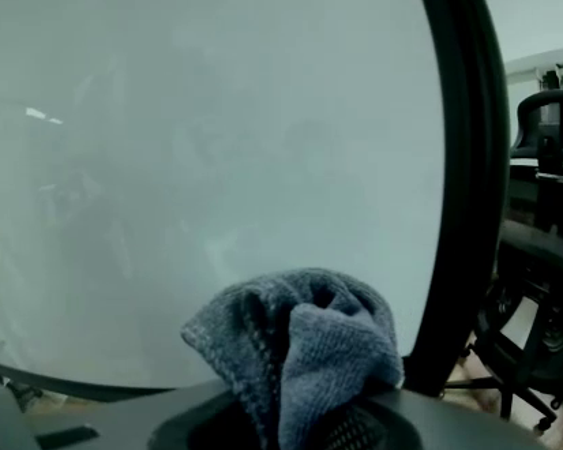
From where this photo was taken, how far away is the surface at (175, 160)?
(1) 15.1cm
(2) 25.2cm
(2)
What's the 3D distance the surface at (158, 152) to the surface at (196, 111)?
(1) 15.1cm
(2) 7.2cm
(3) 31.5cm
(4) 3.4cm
(2)
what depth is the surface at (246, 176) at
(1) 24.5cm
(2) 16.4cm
(1)
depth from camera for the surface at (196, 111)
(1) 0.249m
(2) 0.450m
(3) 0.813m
(1)
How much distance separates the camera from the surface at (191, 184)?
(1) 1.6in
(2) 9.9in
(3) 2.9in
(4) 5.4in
(2)
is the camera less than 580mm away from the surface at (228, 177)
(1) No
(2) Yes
(2)
